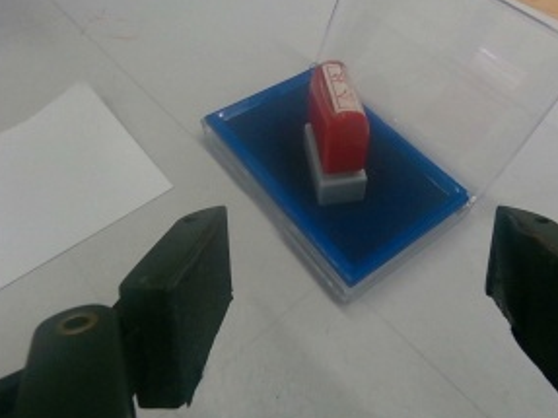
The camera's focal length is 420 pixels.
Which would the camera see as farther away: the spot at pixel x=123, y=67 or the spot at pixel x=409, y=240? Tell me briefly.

The spot at pixel x=123, y=67 is the more distant one.

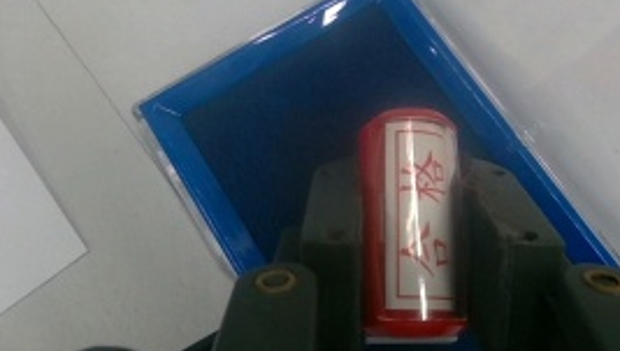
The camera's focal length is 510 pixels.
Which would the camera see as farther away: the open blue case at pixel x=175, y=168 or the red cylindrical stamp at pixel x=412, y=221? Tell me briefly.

The open blue case is the more distant one.

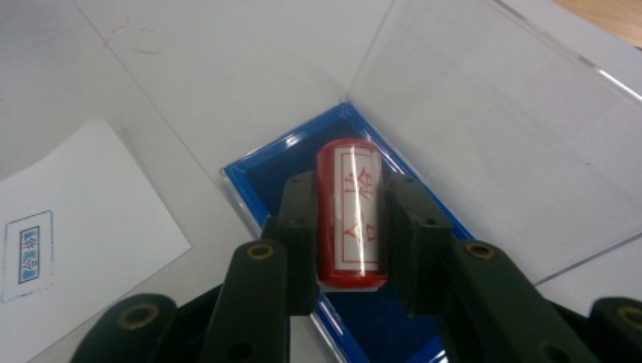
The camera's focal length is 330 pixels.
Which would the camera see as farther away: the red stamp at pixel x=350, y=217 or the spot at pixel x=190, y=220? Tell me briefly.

The spot at pixel x=190, y=220 is the more distant one.

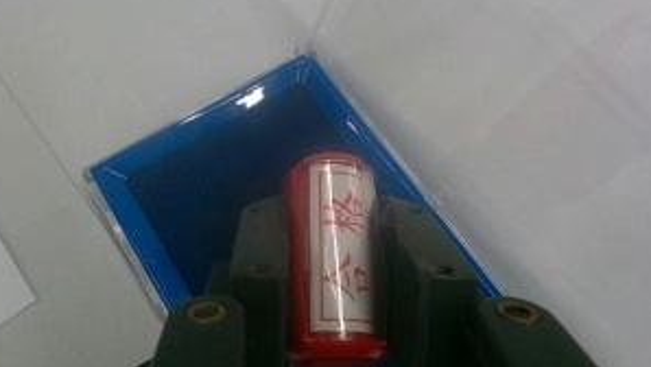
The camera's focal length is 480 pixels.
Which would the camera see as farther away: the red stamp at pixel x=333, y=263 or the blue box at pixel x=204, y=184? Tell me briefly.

The blue box is the more distant one.

